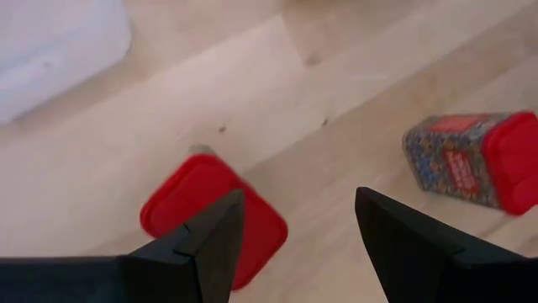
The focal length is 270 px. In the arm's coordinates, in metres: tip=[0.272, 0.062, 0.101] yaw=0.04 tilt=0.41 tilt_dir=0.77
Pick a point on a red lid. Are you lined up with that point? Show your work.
Red lid: at (510, 140)
Going straight down, the gripper lands at: (241, 168)
Gap right in the image ≈ 0.161 m
Gap up in the image ≈ 0.023 m
Image right, in the arm's axes = (cos(yaw), sin(yaw)) = (cos(0.04), sin(0.04)) = (0.999, 0.040)
Image up, in the arm's axes = (-sin(yaw), cos(yaw)) = (-0.040, 0.999)
Move = gap right × image right + gap up × image up = 0.161 × (0.999, 0.040) + 0.023 × (-0.040, 0.999) = (0.160, 0.029) m
Target = tip + move = (0.272, 0.062) + (0.160, 0.029) = (0.432, 0.091) m
Distance to move = √(0.160² + 0.029²) = 0.163 m
Lined up (within 0.02 m)? 0.163 ≥ 0.02, so no
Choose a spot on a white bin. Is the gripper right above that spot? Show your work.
White bin: at (65, 36)
Going straight down, the gripper lands at: (241, 168)
Gap right in the image ≈ -0.113 m
Gap up in the image ≈ 0.091 m
Image right, in the arm's axes = (cos(yaw), sin(yaw)) = (cos(0.04), sin(0.04)) = (0.999, 0.040)
Image up, in the arm's axes = (-sin(yaw), cos(yaw)) = (-0.040, 0.999)
Move = gap right × image right + gap up × image up = -0.113 × (0.999, 0.040) + 0.091 × (-0.040, 0.999) = (-0.117, 0.086) m
Target = tip + move = (0.272, 0.062) + (-0.117, 0.086) = (0.155, 0.148) m
Distance to move = √((-0.117)² + 0.086²) = 0.145 m
Lined up (within 0.02 m)? 0.145 ≥ 0.02, so no
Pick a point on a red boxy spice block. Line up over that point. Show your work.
Red boxy spice block: at (472, 151)
Going straight down, the gripper lands at: (241, 168)
Gap right in the image ≈ 0.148 m
Gap up in the image ≈ 0.014 m
Image right, in the arm's axes = (cos(yaw), sin(yaw)) = (cos(0.04), sin(0.04)) = (0.999, 0.040)
Image up, in the arm's axes = (-sin(yaw), cos(yaw)) = (-0.040, 0.999)
Move = gap right × image right + gap up × image up = 0.148 × (0.999, 0.040) + 0.014 × (-0.040, 0.999) = (0.147, 0.020) m
Target = tip + move = (0.272, 0.062) + (0.147, 0.020) = (0.419, 0.082) m
Distance to move = √(0.147² + 0.020²) = 0.148 m
Lined up before moving (within 0.02 m)? 0.148 ≥ 0.02, so no
